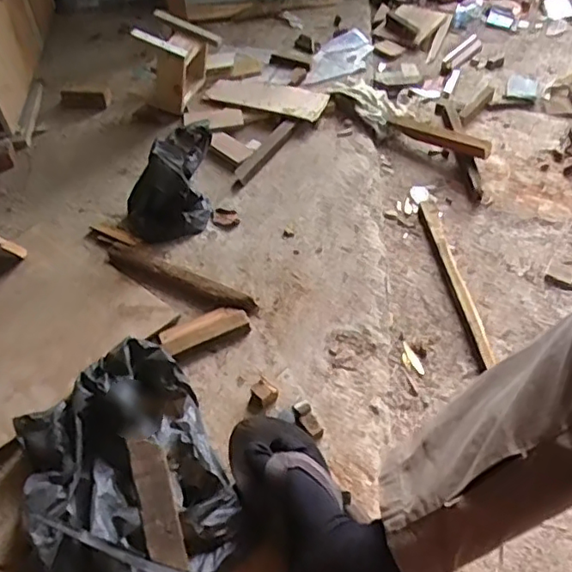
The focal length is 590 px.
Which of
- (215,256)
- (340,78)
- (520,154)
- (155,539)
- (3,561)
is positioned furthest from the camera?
(340,78)

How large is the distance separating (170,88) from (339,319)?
2.325 ft

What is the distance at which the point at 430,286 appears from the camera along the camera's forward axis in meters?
1.030

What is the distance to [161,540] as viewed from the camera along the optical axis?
52.7 cm

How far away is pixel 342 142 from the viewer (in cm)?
125.7

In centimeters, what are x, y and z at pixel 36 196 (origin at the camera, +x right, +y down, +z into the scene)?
(-50.3, -18.1, 119.7)

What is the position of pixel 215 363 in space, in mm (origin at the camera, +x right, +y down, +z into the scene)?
(-107, 117, 895)

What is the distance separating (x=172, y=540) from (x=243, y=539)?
18.4 centimetres

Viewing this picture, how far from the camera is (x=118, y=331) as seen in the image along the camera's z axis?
936 mm

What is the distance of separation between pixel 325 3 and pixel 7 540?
5.064 ft

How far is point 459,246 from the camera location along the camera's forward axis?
3.555 feet

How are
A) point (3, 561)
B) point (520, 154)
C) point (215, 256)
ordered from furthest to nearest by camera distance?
1. point (520, 154)
2. point (215, 256)
3. point (3, 561)

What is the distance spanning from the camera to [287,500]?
2.191 feet

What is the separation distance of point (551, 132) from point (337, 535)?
1.037 metres

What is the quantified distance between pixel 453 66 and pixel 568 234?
583mm

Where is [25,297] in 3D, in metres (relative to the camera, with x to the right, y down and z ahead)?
(-0.434, 0.019, 0.988)

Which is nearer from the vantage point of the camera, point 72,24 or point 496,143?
point 496,143

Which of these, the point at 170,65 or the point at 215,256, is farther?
the point at 170,65

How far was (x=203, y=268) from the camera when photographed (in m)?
1.035

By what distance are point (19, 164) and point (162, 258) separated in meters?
0.476

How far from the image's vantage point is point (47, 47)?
1.592m

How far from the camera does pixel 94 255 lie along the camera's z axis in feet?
3.456

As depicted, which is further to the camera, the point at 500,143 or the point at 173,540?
the point at 500,143
